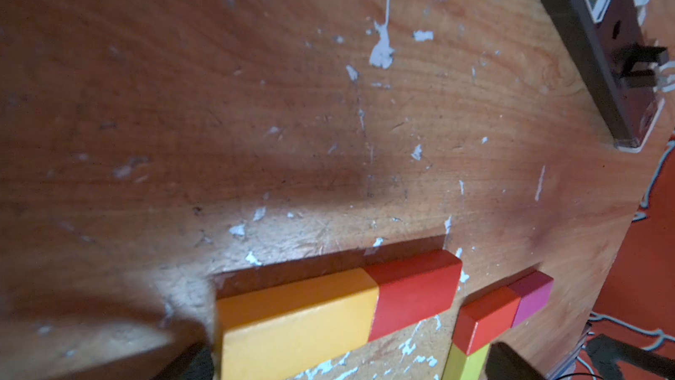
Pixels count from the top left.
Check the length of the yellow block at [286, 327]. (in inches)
About 2.4 in.
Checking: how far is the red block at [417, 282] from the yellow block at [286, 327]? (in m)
It's about 0.065 m.
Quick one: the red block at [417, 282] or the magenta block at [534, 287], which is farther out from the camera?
The more distant is the magenta block.
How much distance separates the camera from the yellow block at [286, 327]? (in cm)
Somewhere near 9.5 cm.
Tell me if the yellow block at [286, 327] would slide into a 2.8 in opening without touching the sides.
Yes
